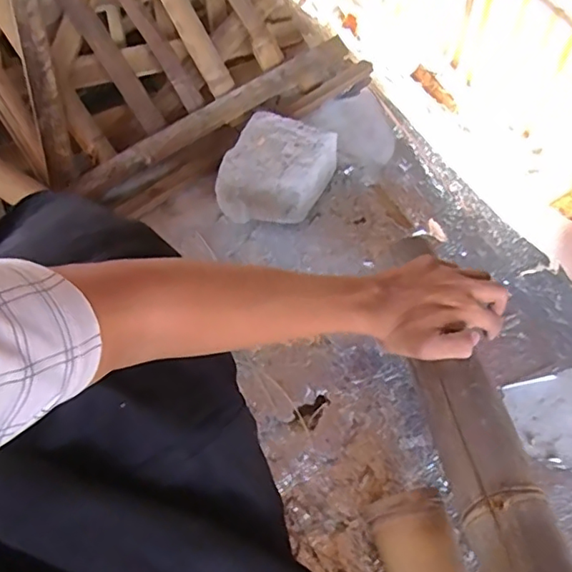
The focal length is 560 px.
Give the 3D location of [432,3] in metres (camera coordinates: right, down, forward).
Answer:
(0.456, -0.877, 1.734)

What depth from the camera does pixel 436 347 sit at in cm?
52.5

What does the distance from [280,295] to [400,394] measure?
0.807ft

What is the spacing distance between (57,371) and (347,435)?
0.378 m

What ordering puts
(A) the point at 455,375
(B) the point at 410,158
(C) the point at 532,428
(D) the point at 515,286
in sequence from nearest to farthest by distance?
(A) the point at 455,375, (C) the point at 532,428, (D) the point at 515,286, (B) the point at 410,158

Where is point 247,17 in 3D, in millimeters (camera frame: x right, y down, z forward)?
(-53, -364, 759)

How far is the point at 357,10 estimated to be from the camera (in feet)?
6.699

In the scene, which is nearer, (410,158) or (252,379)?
(252,379)

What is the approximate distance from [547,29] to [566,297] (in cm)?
100.9

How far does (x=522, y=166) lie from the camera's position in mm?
1424

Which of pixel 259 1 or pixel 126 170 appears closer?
pixel 126 170

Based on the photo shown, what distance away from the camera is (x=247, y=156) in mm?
676

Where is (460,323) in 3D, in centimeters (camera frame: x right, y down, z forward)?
(17.1, 3.7, 54.6)

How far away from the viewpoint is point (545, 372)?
62.1cm

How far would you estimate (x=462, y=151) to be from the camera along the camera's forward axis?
138.3cm

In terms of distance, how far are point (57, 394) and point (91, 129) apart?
0.500 m

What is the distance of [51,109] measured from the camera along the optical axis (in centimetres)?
68.2

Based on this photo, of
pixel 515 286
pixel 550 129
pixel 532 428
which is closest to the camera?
pixel 532 428

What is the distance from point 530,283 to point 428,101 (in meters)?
1.040

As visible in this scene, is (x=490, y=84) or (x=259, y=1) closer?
(x=259, y=1)

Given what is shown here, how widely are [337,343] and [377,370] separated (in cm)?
5.5

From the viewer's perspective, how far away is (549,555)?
404mm

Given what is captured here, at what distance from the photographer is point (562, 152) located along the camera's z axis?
4.874 feet
